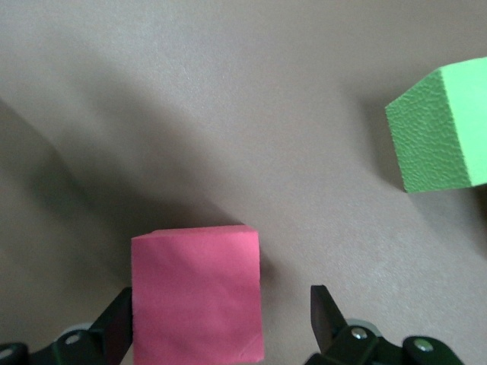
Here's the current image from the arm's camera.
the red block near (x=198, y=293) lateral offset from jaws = left 1.1cm
